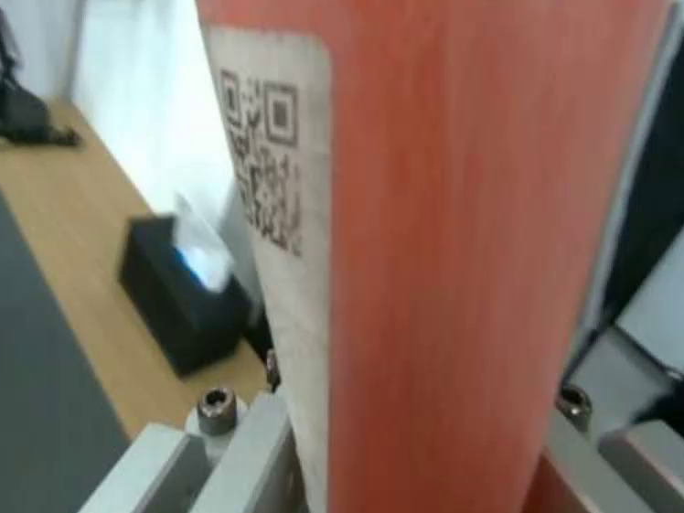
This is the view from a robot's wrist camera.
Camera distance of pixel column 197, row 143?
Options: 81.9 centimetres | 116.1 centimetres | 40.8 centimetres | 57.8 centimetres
81.9 centimetres

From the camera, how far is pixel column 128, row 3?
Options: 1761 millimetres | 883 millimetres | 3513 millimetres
883 millimetres

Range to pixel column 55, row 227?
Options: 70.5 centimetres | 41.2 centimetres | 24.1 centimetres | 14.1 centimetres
70.5 centimetres

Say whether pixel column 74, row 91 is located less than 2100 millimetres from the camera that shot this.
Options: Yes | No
Yes

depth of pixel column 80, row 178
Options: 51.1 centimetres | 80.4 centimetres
80.4 centimetres

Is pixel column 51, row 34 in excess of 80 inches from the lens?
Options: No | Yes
No

